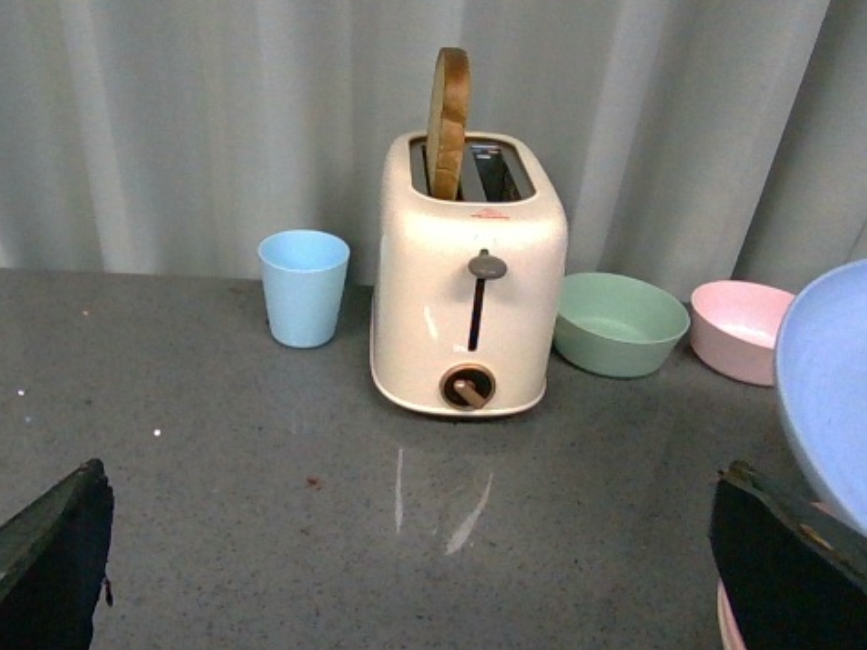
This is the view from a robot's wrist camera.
- How far ahead of the fingertips, in the direction they point, is the light blue plate @ (x=851, y=337), in centimetres? Round it. Say it as you would aloud.
- twenty-one centimetres
- Side offset from my fingertips to the light blue plate @ (x=851, y=337), in centimetres? Round it. Say it as you would aloud.
- right twenty-three centimetres
- Camera-to-toaster @ (x=472, y=264) range, in centimetres? Round it. Say it as you would aloud.
- forty-seven centimetres
- How far across, left or right, is the toaster @ (x=472, y=264) from the jaws, in centimetres? Round it. Say it as you would aloud.
- right seven centimetres
